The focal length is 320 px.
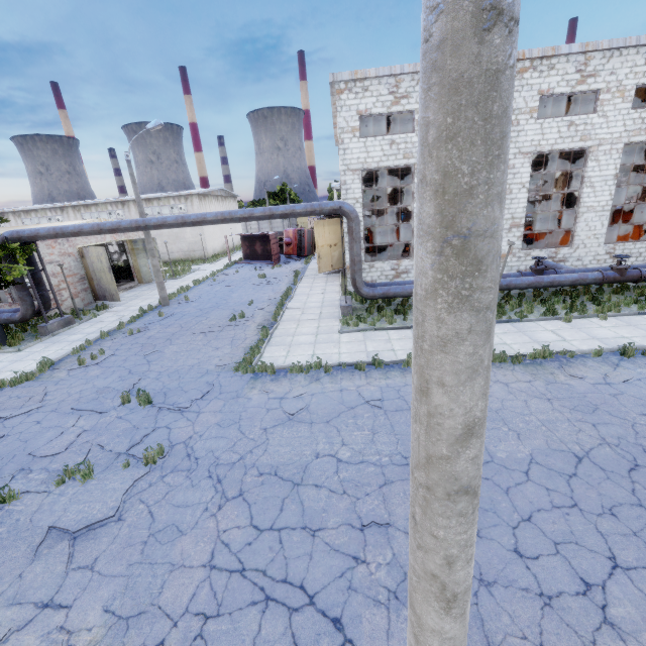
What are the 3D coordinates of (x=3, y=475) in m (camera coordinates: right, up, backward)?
(-7.29, -3.49, -7.37)

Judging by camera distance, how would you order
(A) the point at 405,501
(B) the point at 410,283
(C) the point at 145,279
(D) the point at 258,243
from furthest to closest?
(D) the point at 258,243 > (C) the point at 145,279 > (B) the point at 410,283 > (A) the point at 405,501

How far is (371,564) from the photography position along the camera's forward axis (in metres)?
4.92

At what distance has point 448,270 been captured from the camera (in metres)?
1.40

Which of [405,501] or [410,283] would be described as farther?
[410,283]

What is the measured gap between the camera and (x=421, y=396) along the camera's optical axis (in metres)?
1.69

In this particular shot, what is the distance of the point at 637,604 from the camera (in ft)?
13.7

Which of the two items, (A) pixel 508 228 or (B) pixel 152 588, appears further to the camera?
(A) pixel 508 228

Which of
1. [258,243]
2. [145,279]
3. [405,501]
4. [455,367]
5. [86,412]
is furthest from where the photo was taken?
[258,243]

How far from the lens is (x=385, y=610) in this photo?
14.3ft

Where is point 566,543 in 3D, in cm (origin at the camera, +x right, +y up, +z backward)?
(375, -339, -497)

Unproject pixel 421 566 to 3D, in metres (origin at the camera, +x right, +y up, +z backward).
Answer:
(0.63, -1.57, -2.07)

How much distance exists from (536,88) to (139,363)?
22.4 m

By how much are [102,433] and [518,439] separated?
10.2 metres

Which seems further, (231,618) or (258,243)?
(258,243)

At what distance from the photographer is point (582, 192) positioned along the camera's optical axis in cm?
1755

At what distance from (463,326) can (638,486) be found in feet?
23.8

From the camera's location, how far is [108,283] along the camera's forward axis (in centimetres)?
2248

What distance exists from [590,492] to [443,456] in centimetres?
624

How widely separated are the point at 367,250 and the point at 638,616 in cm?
3120

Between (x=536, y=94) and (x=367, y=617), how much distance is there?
21.8 metres

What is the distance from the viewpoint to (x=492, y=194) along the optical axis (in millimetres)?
1285

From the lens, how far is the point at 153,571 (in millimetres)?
5094
